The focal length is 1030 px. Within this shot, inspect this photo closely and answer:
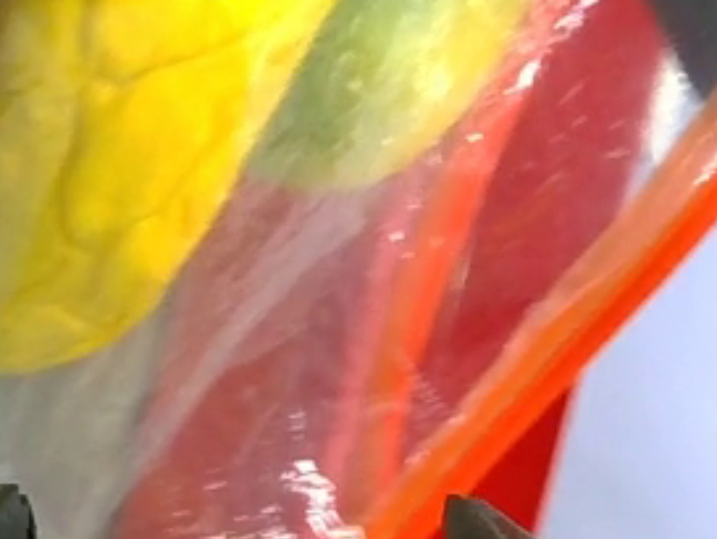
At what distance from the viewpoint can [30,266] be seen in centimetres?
15.3

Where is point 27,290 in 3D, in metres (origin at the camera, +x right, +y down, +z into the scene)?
(-0.051, 0.003, 0.156)

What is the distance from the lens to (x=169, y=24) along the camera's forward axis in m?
0.133

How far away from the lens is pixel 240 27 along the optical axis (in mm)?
136

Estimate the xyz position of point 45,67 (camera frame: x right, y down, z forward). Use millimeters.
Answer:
(-42, -27, 138)

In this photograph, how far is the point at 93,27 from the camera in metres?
0.134

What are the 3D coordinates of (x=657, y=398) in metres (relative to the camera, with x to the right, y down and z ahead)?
(0.219, 0.096, 0.770)

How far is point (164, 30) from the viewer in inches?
5.27

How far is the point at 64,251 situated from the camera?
150mm

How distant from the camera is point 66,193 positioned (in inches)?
5.72

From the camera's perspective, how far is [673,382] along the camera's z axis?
769 mm

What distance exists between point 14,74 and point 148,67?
0.065 feet

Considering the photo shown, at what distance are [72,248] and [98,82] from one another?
26 mm

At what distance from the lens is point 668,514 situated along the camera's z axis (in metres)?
0.746
